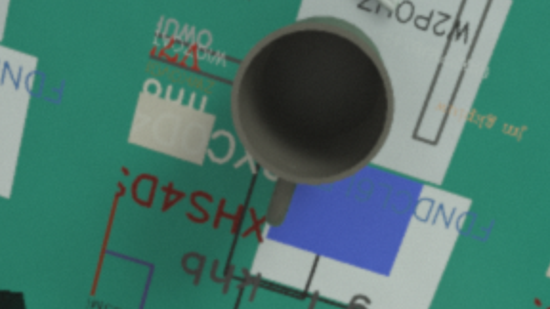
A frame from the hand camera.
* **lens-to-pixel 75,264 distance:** 42.6 cm
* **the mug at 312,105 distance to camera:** 38.0 cm
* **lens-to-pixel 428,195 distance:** 38.8 cm
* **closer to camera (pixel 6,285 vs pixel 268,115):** pixel 268,115
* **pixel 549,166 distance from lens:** 37.6 cm
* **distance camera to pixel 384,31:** 37.0 cm
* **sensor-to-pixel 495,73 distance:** 36.7 cm
